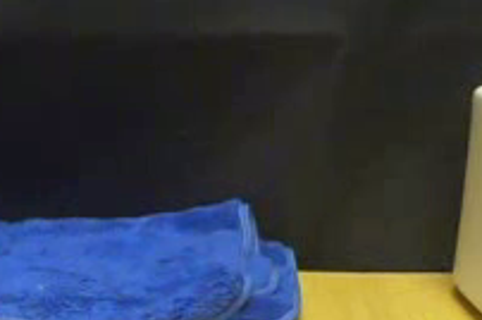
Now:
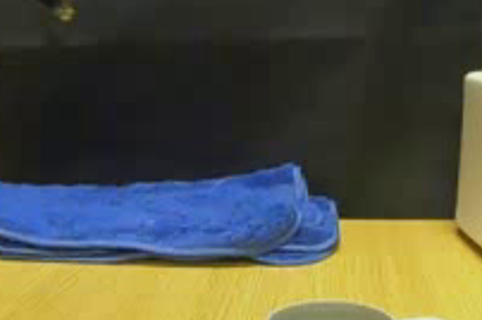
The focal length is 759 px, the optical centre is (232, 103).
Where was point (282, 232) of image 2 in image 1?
[223, 307]
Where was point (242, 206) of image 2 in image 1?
[169, 264]
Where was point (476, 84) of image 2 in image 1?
out of view
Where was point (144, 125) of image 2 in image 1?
[41, 146]
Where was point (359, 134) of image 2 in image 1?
[326, 165]
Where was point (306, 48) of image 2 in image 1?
[259, 48]
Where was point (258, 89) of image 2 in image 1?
[193, 101]
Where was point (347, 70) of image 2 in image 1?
[312, 78]
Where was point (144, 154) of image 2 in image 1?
[41, 183]
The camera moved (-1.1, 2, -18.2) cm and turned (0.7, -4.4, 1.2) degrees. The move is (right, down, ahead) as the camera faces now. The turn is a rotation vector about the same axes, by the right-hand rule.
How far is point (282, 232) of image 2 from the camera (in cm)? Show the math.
In image 1: (223, 307)
Lens distortion: too large to triangulate
Estimated depth ≈ 60.2 cm
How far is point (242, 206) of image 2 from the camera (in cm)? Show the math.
In image 1: (169, 264)
Lens distortion: too large to triangulate
Estimated depth ≈ 64.6 cm
